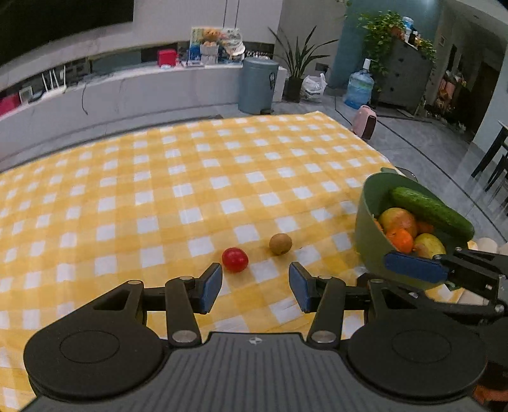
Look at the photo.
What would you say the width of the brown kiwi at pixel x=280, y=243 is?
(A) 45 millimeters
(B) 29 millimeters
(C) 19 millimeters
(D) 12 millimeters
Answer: B
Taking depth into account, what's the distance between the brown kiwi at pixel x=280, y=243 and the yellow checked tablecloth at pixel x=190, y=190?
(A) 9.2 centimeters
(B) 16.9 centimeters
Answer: B
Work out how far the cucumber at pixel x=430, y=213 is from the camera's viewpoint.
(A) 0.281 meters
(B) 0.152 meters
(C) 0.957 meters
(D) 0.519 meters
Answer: A
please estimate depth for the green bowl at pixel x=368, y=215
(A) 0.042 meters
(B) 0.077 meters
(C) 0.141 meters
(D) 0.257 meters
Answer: D
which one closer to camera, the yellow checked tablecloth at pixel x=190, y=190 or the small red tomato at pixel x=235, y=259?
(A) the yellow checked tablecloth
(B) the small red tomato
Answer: B
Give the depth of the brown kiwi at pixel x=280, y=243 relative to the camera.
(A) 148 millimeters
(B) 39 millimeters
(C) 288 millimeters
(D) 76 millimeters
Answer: C
